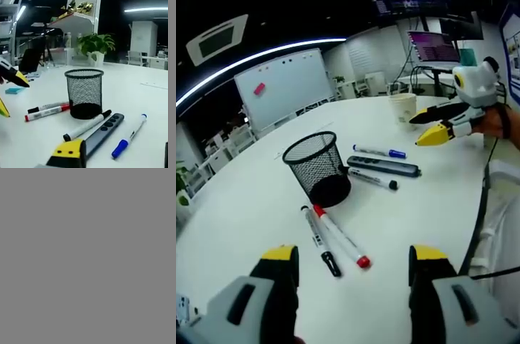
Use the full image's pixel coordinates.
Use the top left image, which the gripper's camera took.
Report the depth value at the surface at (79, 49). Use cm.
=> The surface at (79, 49) sits 114.4 centimetres from the camera.
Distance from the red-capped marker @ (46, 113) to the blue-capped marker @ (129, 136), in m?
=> From the blue-capped marker @ (129, 136) to the red-capped marker @ (46, 113) it is 0.194 metres.
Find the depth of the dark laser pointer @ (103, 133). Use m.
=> The camera is separated from the dark laser pointer @ (103, 133) by 0.193 metres.
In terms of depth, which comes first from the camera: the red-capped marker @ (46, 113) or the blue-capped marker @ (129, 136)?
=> Between the red-capped marker @ (46, 113) and the blue-capped marker @ (129, 136), the lens is nearest to the blue-capped marker.
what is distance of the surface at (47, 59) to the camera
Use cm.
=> In camera coordinates, the surface at (47, 59) has a depth of 127.0 centimetres.
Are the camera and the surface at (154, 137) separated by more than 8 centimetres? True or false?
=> True
